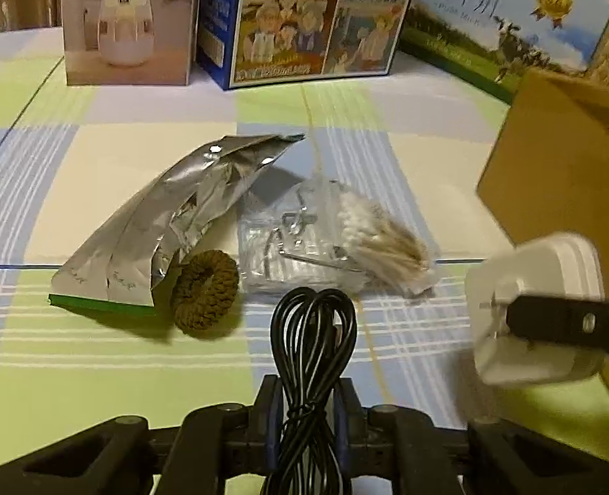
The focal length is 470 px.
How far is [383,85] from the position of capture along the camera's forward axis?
53.6cm

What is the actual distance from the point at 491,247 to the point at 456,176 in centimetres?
9.2

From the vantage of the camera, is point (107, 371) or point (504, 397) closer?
point (107, 371)

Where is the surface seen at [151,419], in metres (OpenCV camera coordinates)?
(-0.077, 0.085, 0.213)

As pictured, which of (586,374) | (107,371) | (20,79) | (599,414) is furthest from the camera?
(20,79)

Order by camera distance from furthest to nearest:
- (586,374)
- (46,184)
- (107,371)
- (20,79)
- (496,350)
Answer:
(20,79), (46,184), (107,371), (496,350), (586,374)

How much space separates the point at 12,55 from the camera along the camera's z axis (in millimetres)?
477

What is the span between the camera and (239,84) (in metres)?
0.464

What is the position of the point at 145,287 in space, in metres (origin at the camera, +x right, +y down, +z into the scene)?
(-0.079, 0.019, 0.223)

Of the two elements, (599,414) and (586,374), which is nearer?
(586,374)

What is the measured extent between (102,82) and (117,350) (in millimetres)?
322

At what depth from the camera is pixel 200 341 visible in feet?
0.827

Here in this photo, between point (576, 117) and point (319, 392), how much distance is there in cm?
26.7

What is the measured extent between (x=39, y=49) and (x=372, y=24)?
16.48 inches

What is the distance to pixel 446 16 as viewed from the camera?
0.574 metres

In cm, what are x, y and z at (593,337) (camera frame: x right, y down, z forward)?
(9.6, 2.9, 13.2)

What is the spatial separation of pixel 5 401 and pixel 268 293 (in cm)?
16.8

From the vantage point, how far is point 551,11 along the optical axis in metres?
0.475

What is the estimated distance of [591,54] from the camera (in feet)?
1.539

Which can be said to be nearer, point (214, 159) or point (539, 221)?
point (214, 159)

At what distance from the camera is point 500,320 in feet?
0.611

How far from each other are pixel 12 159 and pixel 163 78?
0.589 feet

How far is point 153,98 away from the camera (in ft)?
1.418
